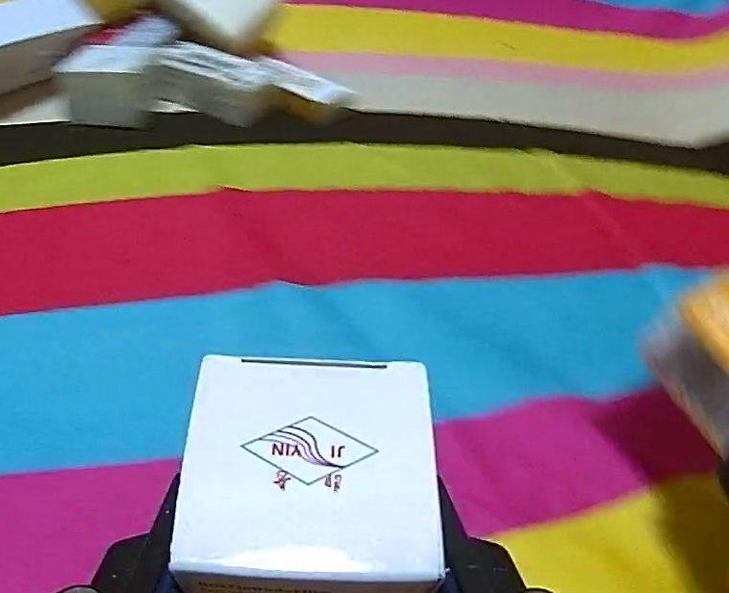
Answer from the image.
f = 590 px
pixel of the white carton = (x=311, y=469)
